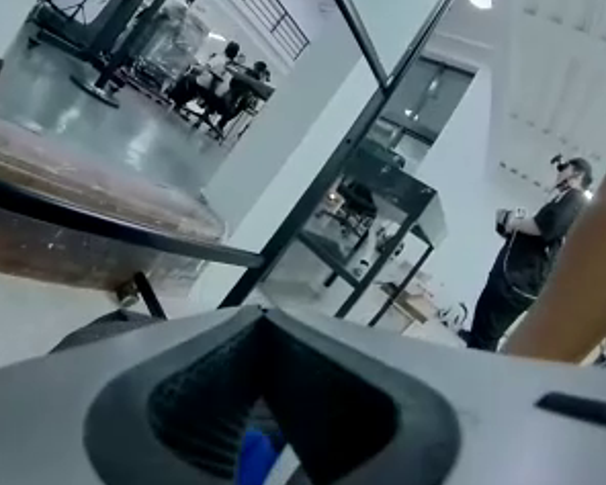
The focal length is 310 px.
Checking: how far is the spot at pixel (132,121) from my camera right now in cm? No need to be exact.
Approximately 129 cm.
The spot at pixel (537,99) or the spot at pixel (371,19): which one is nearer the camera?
The spot at pixel (371,19).
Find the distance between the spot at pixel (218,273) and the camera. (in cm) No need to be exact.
Approximately 104 cm.
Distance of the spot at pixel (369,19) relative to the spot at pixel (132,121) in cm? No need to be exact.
Approximately 132 cm.
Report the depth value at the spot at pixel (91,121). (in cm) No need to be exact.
Approximately 86 cm.
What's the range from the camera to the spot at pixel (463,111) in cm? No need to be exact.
Approximately 501 cm.
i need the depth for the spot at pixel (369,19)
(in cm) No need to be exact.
Approximately 40 cm.
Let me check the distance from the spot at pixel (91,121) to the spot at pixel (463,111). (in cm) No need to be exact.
Approximately 585 cm.
